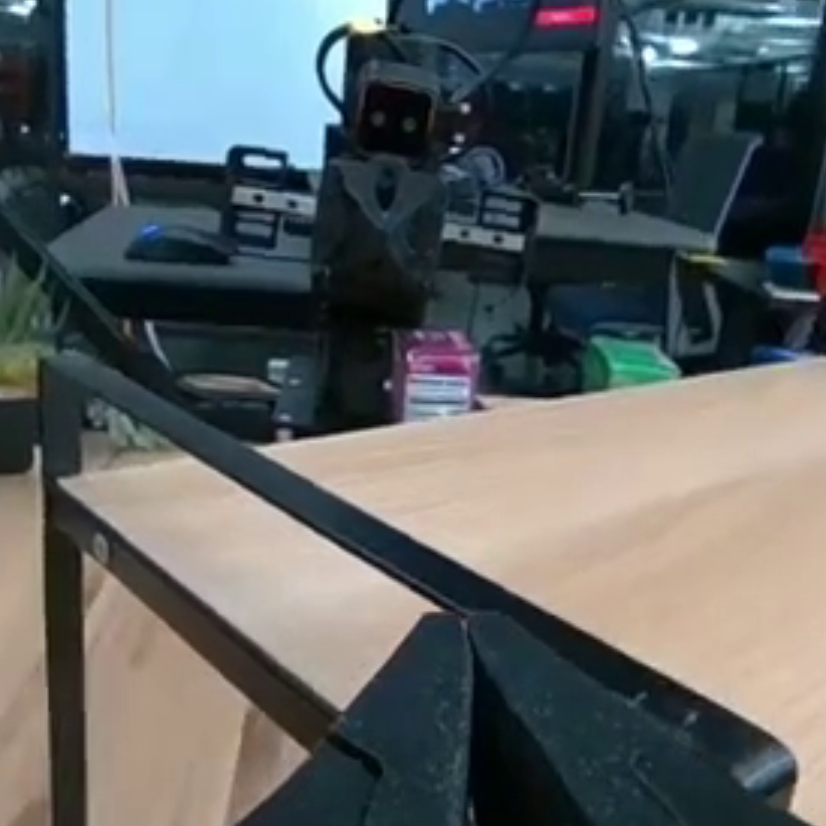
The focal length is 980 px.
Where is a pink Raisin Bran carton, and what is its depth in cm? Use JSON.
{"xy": [438, 363], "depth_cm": 55.8}
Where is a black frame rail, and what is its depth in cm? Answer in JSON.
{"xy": [278, 483], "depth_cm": 17.1}
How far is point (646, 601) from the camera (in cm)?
21.6
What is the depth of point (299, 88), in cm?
332.7
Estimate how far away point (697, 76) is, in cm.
371.1
